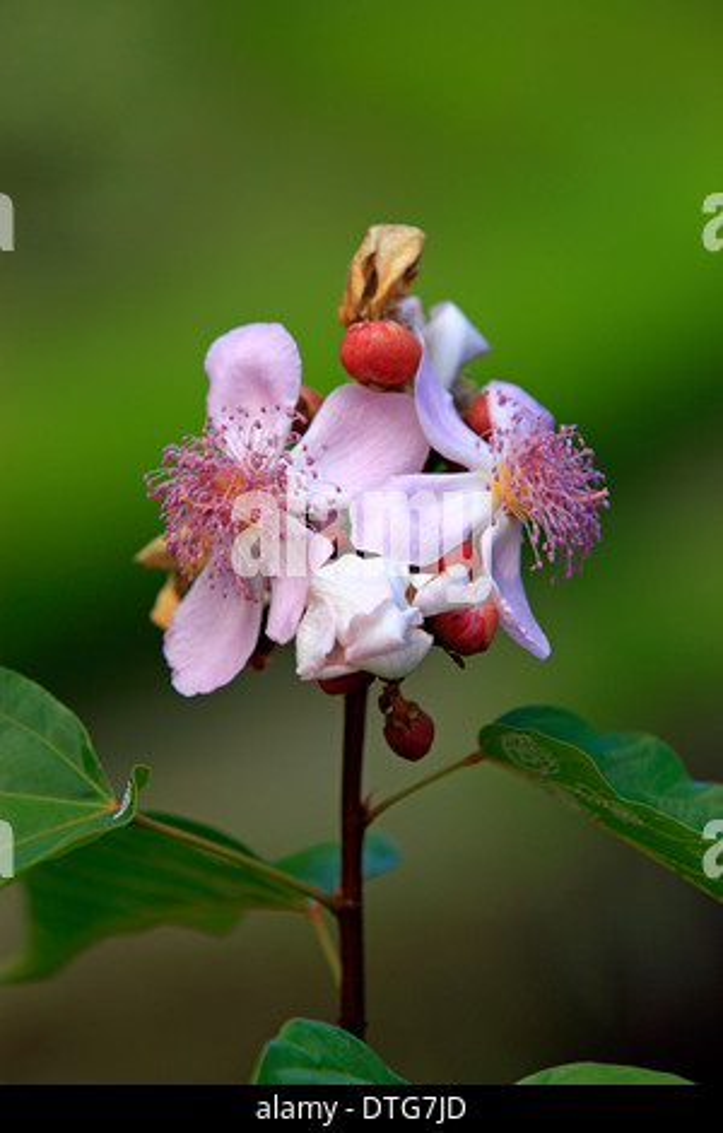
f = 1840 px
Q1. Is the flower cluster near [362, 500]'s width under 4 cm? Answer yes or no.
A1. no

